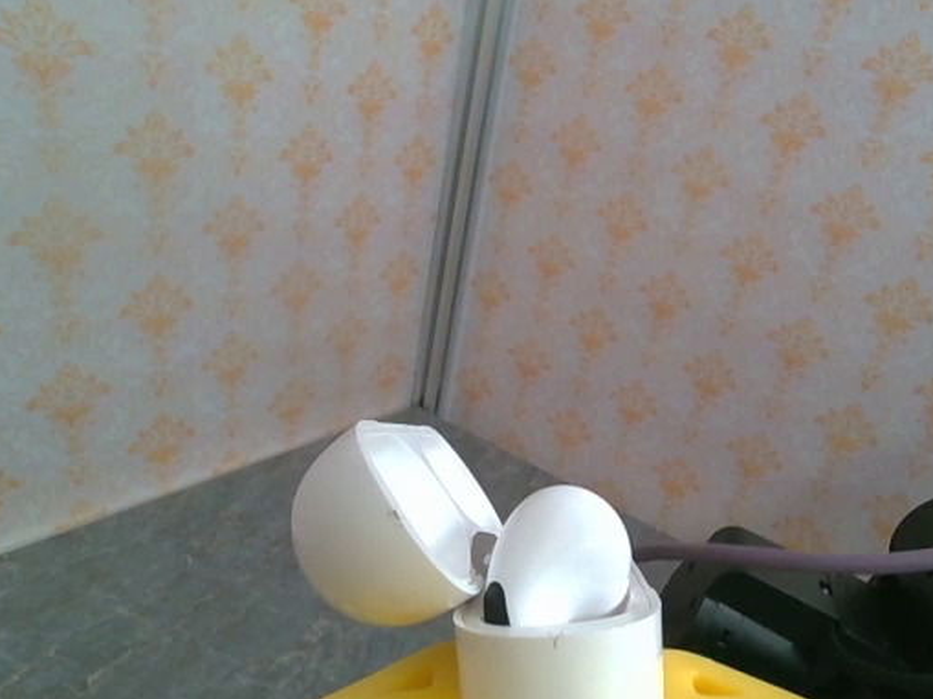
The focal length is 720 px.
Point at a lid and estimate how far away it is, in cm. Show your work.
Location: (391, 512)
Endpoints: (334, 442), (445, 610)
Apparent span = sqrt((445 - 334)^2 + (610 - 442)^2) = 201 px
Physical span: about 2.0 cm
Depth = focal length * physical span / apparent span = 720 * 2.0 / 201 = 7.2 cm
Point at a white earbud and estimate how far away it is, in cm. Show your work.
Location: (561, 554)
Endpoints: (492, 556), (631, 556)
Apparent span = 631 - 492 = 139 px
Physical span: about 1.4 cm
Depth = focal length * physical span / apparent span = 720 * 1.4 / 139 = 7.3 cm
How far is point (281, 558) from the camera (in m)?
0.587
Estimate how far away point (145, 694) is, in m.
0.447
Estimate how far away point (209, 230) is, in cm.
60.2
